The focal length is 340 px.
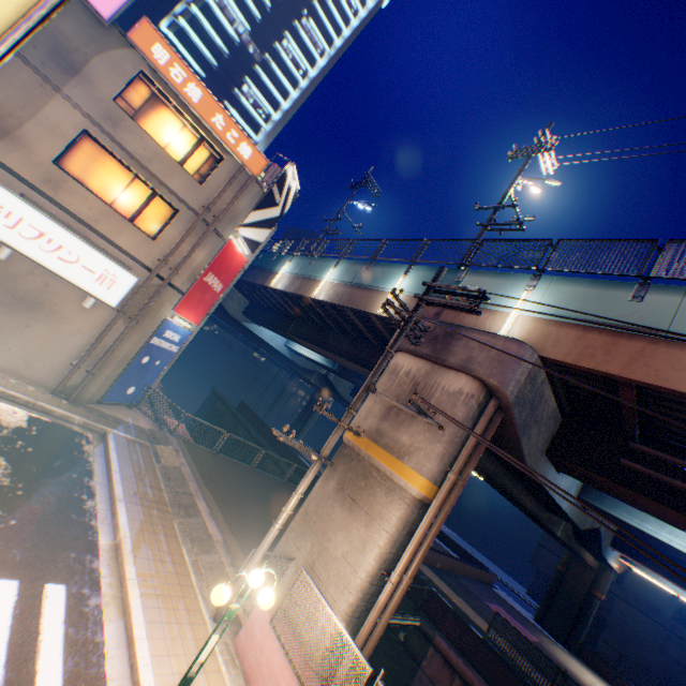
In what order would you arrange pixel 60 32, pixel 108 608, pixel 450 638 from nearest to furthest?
1. pixel 108 608
2. pixel 60 32
3. pixel 450 638

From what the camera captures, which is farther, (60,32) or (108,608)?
(60,32)

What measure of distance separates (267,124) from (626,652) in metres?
66.2

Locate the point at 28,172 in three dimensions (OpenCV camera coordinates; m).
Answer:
(-10.22, -5.55, 11.14)

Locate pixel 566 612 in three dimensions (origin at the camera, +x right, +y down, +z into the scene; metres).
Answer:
(17.79, 21.45, 27.30)

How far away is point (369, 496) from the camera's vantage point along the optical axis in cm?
887

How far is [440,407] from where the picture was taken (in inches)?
353

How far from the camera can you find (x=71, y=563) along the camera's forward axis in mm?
6902

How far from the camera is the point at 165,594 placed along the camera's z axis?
7.37 metres

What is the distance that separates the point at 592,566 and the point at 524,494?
2028 centimetres

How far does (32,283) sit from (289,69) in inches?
1711

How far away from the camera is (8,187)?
1095cm

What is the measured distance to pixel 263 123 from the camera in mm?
41375

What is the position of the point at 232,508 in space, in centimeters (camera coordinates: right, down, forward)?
(-410, 611, 1266)

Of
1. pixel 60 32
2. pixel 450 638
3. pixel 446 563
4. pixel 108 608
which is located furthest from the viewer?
pixel 446 563

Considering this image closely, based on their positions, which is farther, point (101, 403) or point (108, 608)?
point (101, 403)

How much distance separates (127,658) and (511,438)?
378 inches

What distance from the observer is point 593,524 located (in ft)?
56.3

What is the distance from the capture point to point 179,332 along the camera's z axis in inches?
647

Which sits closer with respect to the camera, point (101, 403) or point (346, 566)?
point (346, 566)

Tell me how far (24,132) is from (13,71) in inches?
65.2

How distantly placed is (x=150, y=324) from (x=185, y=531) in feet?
27.5

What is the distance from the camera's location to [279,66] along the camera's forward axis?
41.0 m
